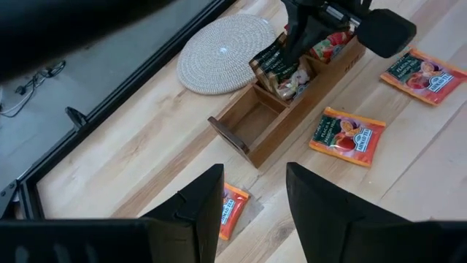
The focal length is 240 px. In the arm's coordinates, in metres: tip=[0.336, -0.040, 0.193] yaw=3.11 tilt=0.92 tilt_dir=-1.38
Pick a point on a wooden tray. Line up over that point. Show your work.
Wooden tray: at (258, 120)
Spot straight below the gripper: (292, 234)
Error right in the image ≈ -0.030 m
Error up in the image ≈ 0.157 m
Image right, in the arm's axes = (cos(yaw), sin(yaw)) = (cos(3.11), sin(3.11)) = (-1.000, 0.032)
Image up, in the arm's axes = (-sin(yaw), cos(yaw)) = (-0.032, -1.000)
Move = error right · image right + error up · image up = -0.030 · (-1.000, 0.032) + 0.157 · (-0.032, -1.000) = (0.025, -0.158) m
Goal = tip + move = (0.336, -0.040) + (0.025, -0.158) = (0.361, -0.198) m
Distance to move = √(0.025² + (-0.158)²) = 0.160 m
Lined up before moving (within 0.02 m)? 0.160 ≥ 0.02, so no
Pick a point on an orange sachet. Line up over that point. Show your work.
Orange sachet: at (347, 134)
Spot straight below the gripper: (292, 234)
Error right in the image ≈ 0.084 m
Error up in the image ≈ 0.115 m
Image right, in the arm's axes = (cos(yaw), sin(yaw)) = (cos(3.11), sin(3.11)) = (-1.000, 0.032)
Image up, in the arm's axes = (-sin(yaw), cos(yaw)) = (-0.032, -1.000)
Move = error right · image right + error up · image up = 0.084 · (-1.000, 0.032) + 0.115 · (-0.032, -1.000) = (-0.088, -0.112) m
Goal = tip + move = (0.336, -0.040) + (-0.088, -0.112) = (0.248, -0.152) m
Distance to move = √((-0.088)² + (-0.112)²) = 0.142 m
Lined up before moving (within 0.02 m)? 0.142 ≥ 0.02, so no
